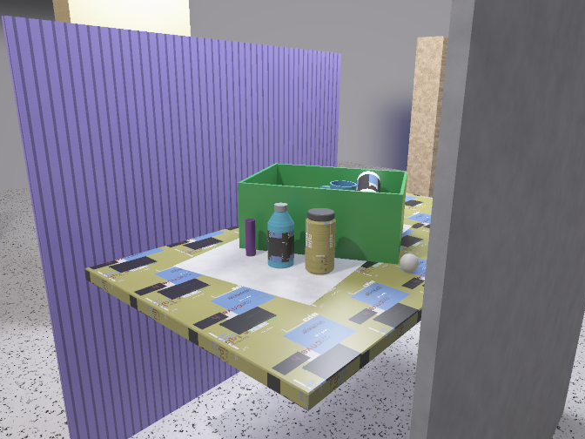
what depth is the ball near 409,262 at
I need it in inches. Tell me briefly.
Its depth is about 39 inches.
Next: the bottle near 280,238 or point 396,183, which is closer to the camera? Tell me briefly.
That would be the bottle near 280,238.
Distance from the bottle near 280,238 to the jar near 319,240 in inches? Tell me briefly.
Straight line: 4 inches.
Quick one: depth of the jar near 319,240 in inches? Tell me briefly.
39 inches.
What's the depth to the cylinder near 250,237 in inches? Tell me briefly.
I'd say 43 inches.
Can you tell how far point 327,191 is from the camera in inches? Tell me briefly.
Depth: 42 inches.
